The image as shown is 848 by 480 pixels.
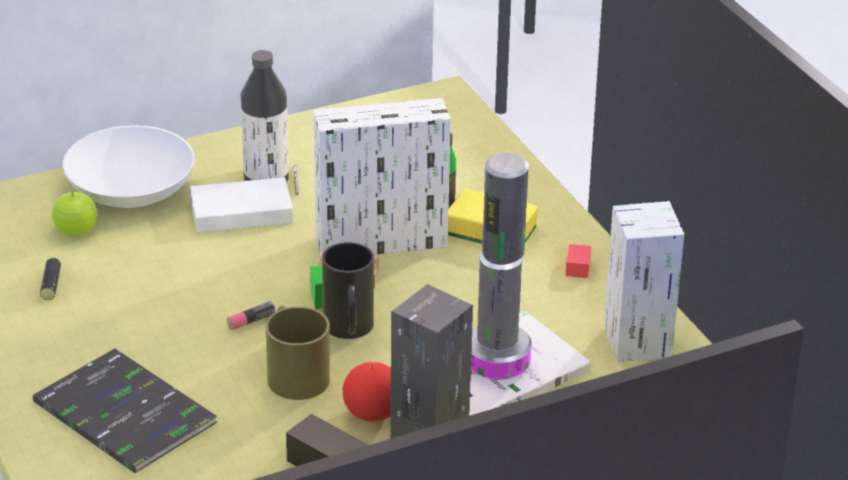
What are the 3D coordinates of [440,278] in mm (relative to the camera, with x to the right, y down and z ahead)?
(22, 52, 2995)

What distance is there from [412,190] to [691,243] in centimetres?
61.4

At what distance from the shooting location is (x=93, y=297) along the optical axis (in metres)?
2.948

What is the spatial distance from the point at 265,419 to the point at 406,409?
0.650 feet

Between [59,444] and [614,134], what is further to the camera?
[614,134]

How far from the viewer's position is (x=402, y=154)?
295.2cm

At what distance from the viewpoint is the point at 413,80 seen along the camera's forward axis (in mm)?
3558

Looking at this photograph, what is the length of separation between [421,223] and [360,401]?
0.396 m

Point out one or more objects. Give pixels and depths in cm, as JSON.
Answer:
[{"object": "book", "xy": [125, 410], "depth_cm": 273.8}, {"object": "box", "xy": [430, 361], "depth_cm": 258.8}]

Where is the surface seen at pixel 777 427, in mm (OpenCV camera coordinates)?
(444, 236, 2762)

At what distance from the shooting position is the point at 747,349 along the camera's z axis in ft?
8.720

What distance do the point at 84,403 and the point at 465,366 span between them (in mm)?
489

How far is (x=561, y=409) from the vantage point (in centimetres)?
257.1

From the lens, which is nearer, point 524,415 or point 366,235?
point 524,415

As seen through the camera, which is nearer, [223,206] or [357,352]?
[357,352]

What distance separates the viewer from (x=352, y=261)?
113.71 inches

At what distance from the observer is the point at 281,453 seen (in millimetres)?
2691

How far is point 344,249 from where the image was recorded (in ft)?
9.439
